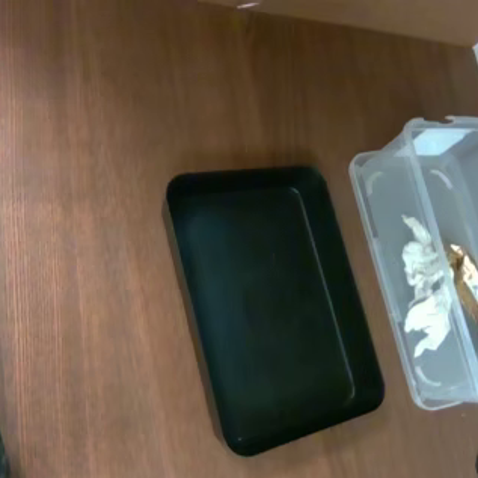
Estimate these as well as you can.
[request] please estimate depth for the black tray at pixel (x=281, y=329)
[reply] Estimated at 0.515 meters.
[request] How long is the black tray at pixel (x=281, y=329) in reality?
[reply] About 0.279 meters, I think.
